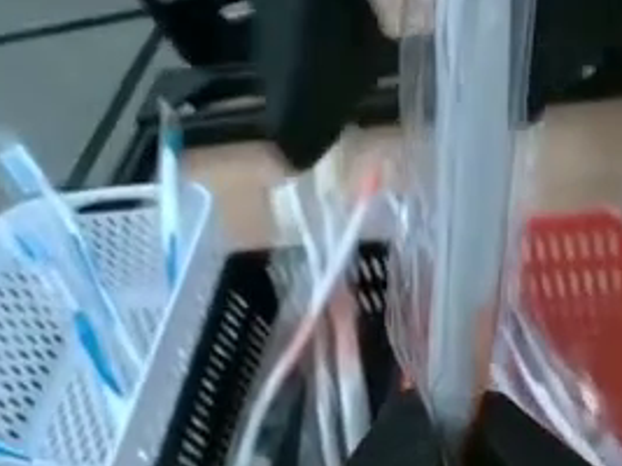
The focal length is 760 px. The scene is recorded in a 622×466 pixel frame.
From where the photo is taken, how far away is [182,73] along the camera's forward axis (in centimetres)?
63.5

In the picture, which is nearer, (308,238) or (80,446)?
(308,238)

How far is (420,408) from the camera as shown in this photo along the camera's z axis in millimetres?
96

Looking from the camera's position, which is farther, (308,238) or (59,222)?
(59,222)

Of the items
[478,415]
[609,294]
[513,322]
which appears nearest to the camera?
[478,415]

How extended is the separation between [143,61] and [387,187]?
2.333 m

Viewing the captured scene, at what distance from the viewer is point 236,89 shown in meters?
0.603

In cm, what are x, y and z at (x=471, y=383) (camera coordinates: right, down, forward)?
(2.1, 1.9, 9.4)

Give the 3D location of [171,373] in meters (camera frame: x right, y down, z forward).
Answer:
(-0.065, 0.067, 0.361)

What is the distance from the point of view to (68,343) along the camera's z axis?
488 mm

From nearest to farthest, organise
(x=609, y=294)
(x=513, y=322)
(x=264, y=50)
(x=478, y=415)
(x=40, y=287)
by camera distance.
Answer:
(x=478, y=415), (x=264, y=50), (x=513, y=322), (x=609, y=294), (x=40, y=287)

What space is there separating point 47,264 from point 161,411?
0.135 metres

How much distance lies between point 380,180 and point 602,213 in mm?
106

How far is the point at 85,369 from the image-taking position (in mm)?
474

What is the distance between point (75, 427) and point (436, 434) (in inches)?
15.64

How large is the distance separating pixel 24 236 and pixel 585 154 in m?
0.332

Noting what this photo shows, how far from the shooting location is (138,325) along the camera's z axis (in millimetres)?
484

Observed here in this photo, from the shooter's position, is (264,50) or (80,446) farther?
(80,446)

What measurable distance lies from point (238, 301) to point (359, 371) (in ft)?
0.286

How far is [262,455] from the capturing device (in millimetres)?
358

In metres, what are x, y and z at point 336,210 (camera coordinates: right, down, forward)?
(0.014, -0.011, 0.384)

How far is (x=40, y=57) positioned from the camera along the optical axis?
2881 millimetres

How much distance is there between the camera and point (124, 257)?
47.8cm
